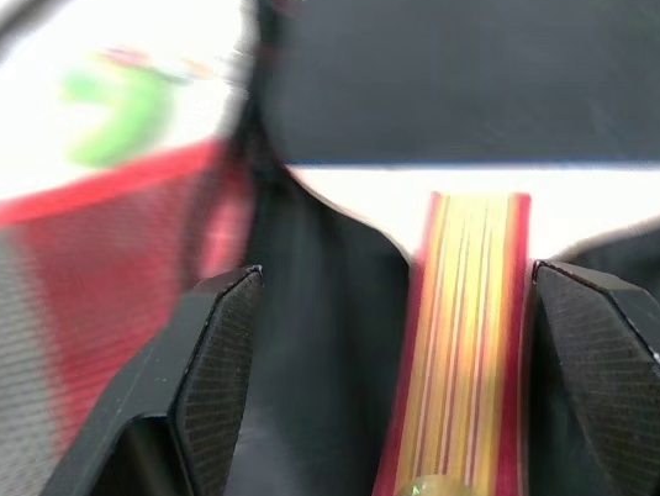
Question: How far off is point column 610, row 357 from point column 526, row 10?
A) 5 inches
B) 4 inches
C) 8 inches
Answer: A

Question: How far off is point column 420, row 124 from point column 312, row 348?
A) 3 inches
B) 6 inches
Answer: A

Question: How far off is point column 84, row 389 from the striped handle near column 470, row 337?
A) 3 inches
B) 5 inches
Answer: B

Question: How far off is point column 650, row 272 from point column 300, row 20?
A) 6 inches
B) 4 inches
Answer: A

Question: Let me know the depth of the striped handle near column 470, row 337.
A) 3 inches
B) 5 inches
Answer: B

